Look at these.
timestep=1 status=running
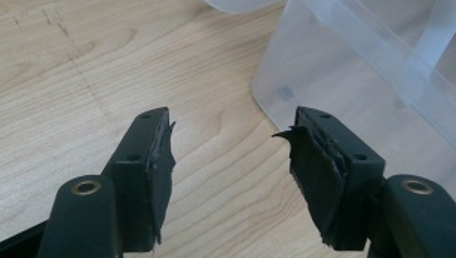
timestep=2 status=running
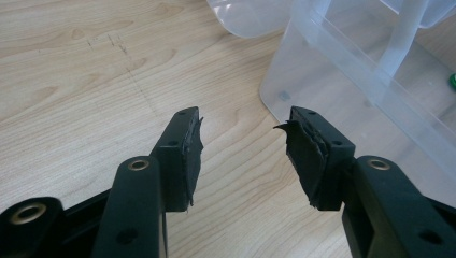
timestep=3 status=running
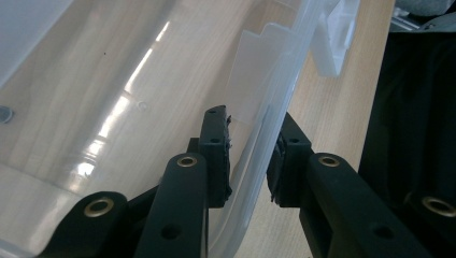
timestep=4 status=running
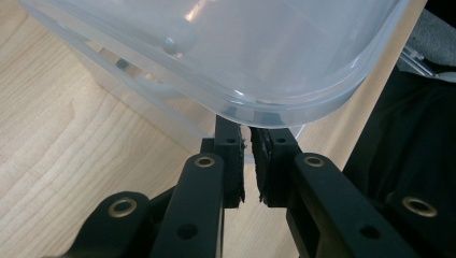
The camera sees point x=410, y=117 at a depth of 294mm.
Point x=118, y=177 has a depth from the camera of 206mm.
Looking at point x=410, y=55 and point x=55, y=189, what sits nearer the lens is point x=55, y=189.
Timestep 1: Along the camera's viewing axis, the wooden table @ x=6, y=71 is 205mm out.
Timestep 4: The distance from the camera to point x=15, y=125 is 201mm.
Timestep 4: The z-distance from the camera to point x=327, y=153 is 252mm.
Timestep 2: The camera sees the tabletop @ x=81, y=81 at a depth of 211mm.
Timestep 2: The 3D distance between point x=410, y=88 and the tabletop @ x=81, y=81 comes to 381mm.
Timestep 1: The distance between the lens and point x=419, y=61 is 137mm.
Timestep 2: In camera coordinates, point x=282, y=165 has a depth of 209mm.
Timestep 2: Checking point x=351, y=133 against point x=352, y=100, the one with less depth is point x=352, y=100.
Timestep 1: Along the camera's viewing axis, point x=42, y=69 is 212mm out.
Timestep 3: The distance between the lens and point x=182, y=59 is 185mm.
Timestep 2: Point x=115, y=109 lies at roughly 204mm from the camera.
